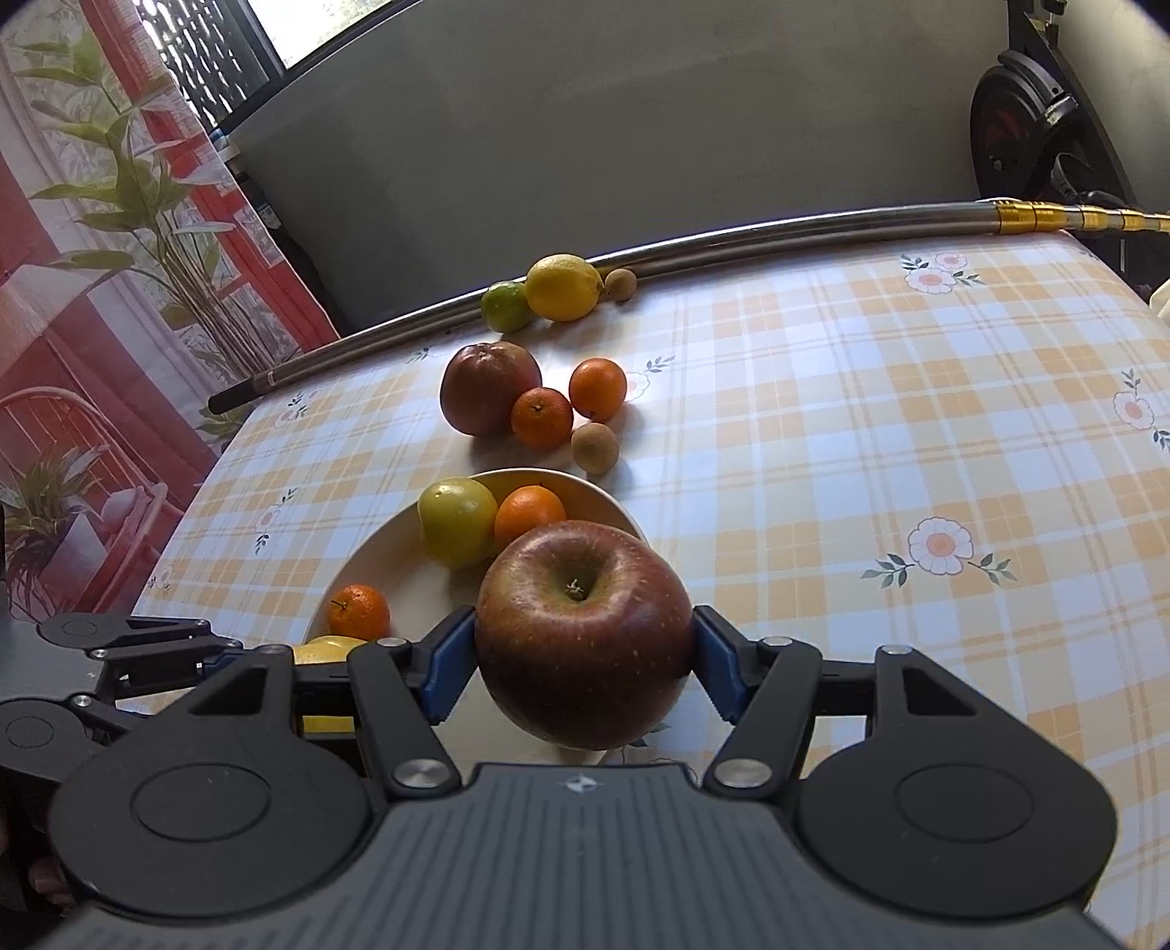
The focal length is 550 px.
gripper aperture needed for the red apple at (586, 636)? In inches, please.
Somewhere near 2.0 in.
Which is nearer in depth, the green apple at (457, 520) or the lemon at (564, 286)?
The green apple.
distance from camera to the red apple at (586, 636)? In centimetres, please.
Its depth is about 11.2 cm.
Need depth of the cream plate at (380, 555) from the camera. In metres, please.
0.303 m.
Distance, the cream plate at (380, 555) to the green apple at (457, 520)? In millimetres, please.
Looks like 71 mm.
